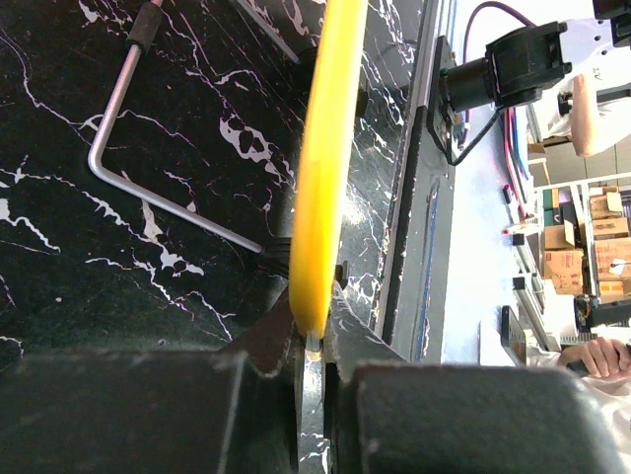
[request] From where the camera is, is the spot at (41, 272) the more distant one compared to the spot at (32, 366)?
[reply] Yes
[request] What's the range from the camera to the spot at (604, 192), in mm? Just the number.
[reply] 3379
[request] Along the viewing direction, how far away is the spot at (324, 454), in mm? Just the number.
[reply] 269
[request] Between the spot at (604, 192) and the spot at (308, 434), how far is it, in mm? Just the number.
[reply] 4079
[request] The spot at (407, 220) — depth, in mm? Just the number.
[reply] 420
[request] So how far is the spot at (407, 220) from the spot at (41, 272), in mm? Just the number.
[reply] 343
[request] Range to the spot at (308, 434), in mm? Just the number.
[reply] 259
